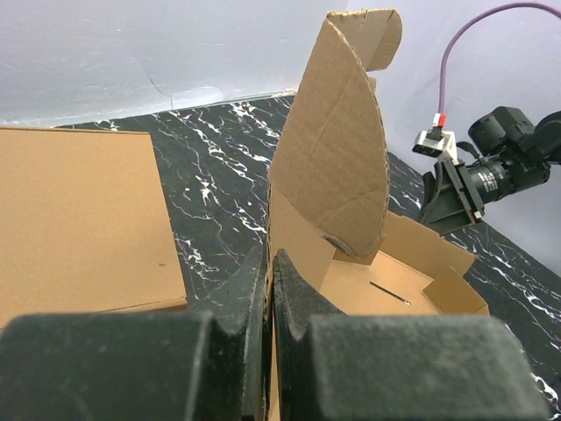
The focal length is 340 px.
(1) How much distance separates the camera from pixel (399,238) in meters? Reply in plain English.
Solution: Seen from the camera, pixel (399,238) lies at a depth of 0.485 meters.
(2) How much distance separates the camera from pixel (196,220) in meters? Reply in plain English.
Solution: The depth of pixel (196,220) is 0.449 meters.
(3) Let me know the depth of pixel (401,198). Answer in meters. Reply in plain English.
Solution: Pixel (401,198) is at a depth of 0.632 meters.
(4) Is the distance from the camera to pixel (412,18) greater than the distance to pixel (252,225)?
Solution: yes
(5) From where this photo was taken, how far away is pixel (252,130) in meters? Reply in plain English.
Solution: Measured from the camera, pixel (252,130) is 0.655 meters away.
(6) Roughly how far is pixel (399,238) from pixel (252,130) in the actual scene in meters? Reply in plain English.
Solution: A string stretched from pixel (399,238) to pixel (252,130) would measure 0.337 meters.
